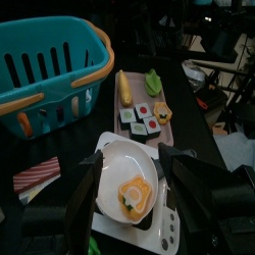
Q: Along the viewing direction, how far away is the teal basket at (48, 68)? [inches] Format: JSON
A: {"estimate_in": 16.3}
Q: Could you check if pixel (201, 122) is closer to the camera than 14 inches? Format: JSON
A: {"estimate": false}
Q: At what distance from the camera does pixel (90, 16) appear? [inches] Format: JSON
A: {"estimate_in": 20.4}
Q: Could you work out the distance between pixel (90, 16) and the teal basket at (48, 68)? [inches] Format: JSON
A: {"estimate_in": 8.1}
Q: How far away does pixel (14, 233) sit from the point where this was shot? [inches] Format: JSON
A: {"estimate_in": 10.6}
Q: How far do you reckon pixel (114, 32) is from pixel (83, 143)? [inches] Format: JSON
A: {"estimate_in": 13.7}
